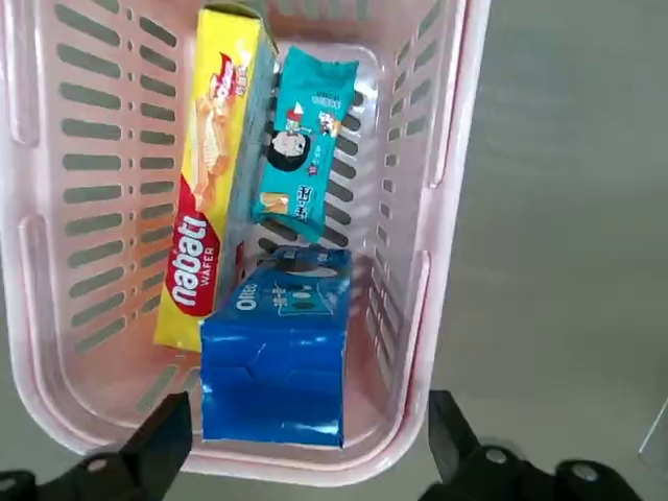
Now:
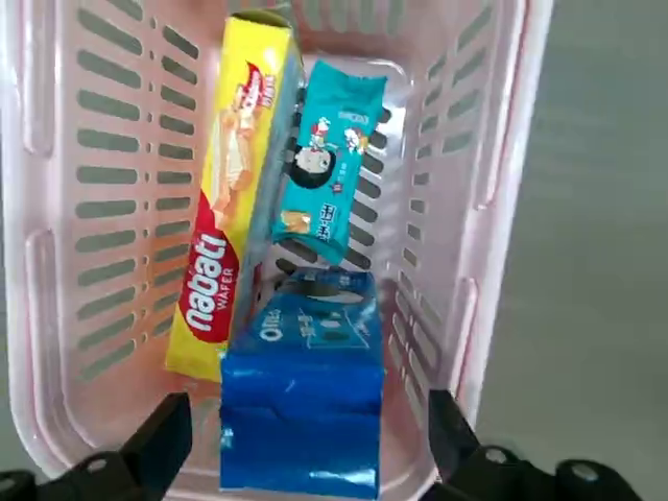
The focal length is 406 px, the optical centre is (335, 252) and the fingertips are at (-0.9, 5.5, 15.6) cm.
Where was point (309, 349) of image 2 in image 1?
[279, 317]
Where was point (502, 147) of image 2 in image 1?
[449, 132]
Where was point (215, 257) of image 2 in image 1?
[197, 237]
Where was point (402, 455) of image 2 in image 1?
[371, 413]
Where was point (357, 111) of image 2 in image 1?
[330, 95]
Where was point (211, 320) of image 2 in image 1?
[195, 296]
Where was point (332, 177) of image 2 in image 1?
[307, 160]
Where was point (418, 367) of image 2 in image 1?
[387, 336]
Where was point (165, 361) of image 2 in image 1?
[154, 335]
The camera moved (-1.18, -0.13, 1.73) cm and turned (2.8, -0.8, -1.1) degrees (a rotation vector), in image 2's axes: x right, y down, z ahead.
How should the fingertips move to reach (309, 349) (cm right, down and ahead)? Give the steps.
In image 1: (279, 317)
Lens distortion: small
With the camera's turn undone = (279, 317) rotated by (-2.8, 0.8, 1.1) degrees = (283, 336)
Disparity in x = 283 - 309 = -26 px
Pixels from centre = 283 - 335 = -52 px
Depth = (focal length × move right - pixels from centre × move ahead) / disparity = (406 × (-1.18) - (-52) × 1.73) / (-26) = (-479.08 - (-89.96)) / (-26) = -389.12 / (-26) = 15.0 cm
Right of the camera = (x - centre x) × depth / focal length = (309 - 335) × 15.0 / 406 = -1.0 cm
Down from the camera = (y - centre y) × depth / focal length = (349 - 252) × 15.0 / 406 = 3.6 cm
From the fingertips = (right, down, depth) - fingertips = (-1.0, 3.6, 15.0) - (-0.9, 5.5, 15.6) = (-0.1, -1.9, -0.6) cm
Would closing now pinch that exact spot? no
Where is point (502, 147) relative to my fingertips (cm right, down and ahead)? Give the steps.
In image 1: (449, 132)
Lens distortion: small
With the camera's turn undone = (449, 132) rotated by (-2.8, 0.8, 1.1) degrees = (456, 155)
Disparity in x = 456 - 502 = -46 px
Pixels from centre = 456 - 335 = 121 px
Depth = (focal length × move right - pixels from centre × move ahead) / disparity = (406 × (-1.18) - 121 × 1.73) / (-46) = (-479.08 - 209.33) / (-46) = -688.41 / (-46) = 15.0 cm
Right of the camera = (x - centre x) × depth / focal length = (502 - 335) × 15.0 / 406 = 6.2 cm
Down from the camera = (y - centre y) × depth / focal length = (147 - 252) × 15.0 / 406 = -3.9 cm
From the fingertips = (right, down, depth) - fingertips = (6.2, -3.9, 15.0) - (-0.9, 5.5, 15.6) = (7.1, -9.4, -0.6) cm
Would closing now pinch that exact spot? no
